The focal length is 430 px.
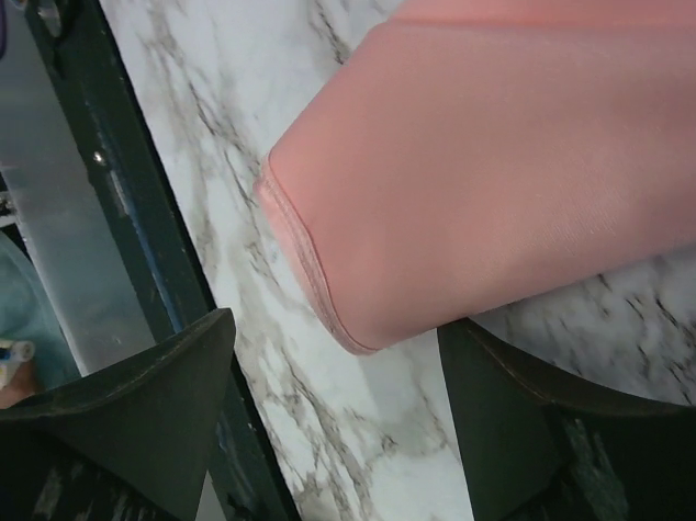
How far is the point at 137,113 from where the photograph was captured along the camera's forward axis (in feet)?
0.917

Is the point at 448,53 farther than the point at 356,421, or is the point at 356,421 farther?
the point at 356,421

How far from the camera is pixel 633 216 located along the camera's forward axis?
0.095 meters

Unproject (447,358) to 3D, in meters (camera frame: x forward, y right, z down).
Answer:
(0.138, 0.032, 0.031)

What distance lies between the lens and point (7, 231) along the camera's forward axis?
0.792 meters

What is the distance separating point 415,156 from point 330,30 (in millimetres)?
67

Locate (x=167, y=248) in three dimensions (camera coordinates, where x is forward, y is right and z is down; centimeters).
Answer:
(31.5, -13.2, -0.9)

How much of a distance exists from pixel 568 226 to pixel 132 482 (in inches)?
4.27

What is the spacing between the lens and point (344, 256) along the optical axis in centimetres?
13.6

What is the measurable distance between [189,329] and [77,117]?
314 mm

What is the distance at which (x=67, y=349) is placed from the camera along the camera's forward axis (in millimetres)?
797

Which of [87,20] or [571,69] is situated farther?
[87,20]

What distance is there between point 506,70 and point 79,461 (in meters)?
0.117

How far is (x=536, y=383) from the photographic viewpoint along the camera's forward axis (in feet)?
0.269

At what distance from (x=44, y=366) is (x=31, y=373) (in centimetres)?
2.3

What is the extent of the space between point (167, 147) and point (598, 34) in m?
0.241

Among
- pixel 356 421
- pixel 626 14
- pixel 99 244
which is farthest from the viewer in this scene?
pixel 99 244

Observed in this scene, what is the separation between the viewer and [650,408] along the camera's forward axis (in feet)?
0.212

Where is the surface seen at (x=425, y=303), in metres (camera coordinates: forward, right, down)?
(0.127, 0.023, 0.013)

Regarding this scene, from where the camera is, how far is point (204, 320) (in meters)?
0.134

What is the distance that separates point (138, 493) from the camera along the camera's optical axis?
84 mm

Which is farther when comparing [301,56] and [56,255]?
[56,255]

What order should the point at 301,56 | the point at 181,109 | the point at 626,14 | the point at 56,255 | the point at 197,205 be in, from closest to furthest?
the point at 626,14 < the point at 301,56 < the point at 181,109 < the point at 197,205 < the point at 56,255
